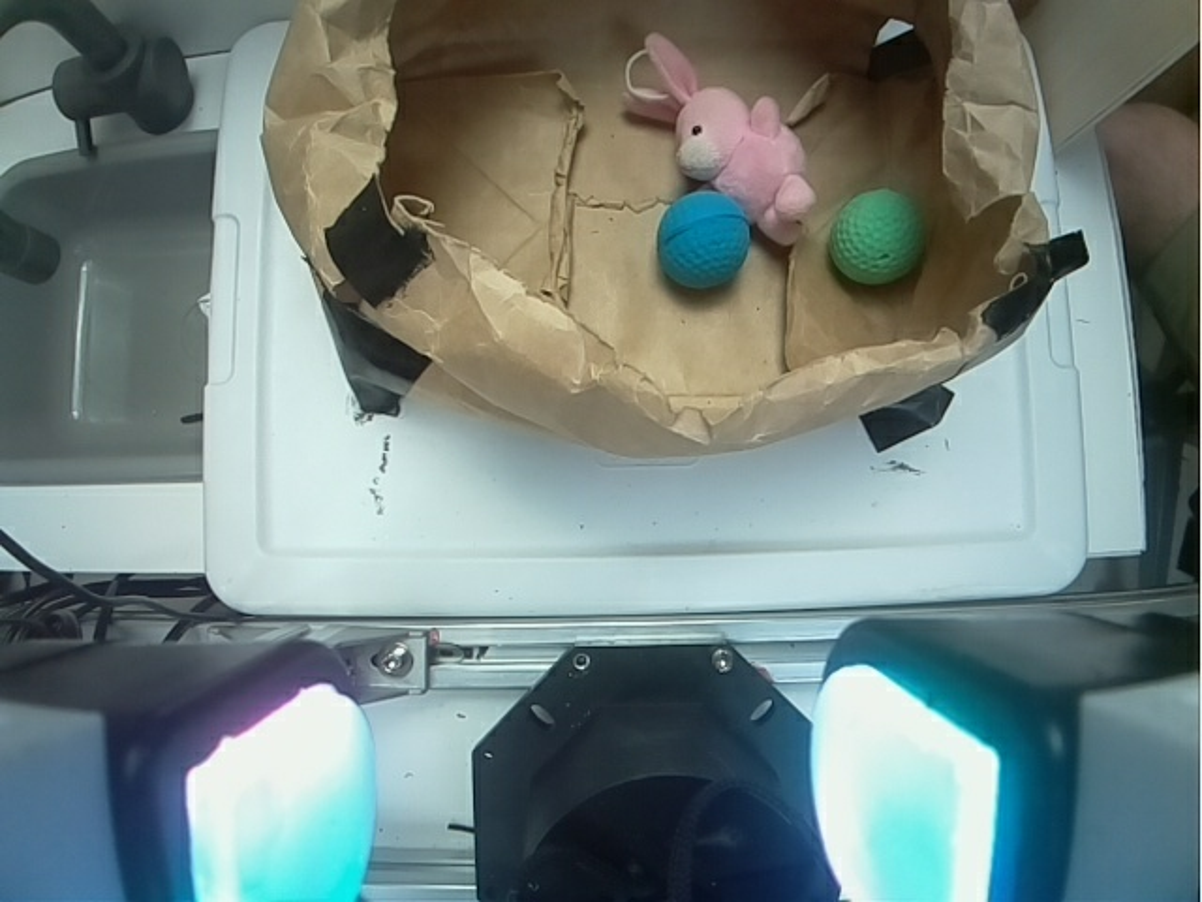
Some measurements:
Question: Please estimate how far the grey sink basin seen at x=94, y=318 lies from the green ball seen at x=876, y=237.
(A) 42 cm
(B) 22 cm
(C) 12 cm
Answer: (A) 42 cm

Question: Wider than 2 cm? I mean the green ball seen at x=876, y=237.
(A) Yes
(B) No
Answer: (A) Yes

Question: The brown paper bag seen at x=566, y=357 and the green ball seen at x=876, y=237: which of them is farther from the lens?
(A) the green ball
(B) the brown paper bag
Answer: (A) the green ball

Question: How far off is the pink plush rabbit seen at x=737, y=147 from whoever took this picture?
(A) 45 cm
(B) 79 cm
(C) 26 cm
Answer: (C) 26 cm

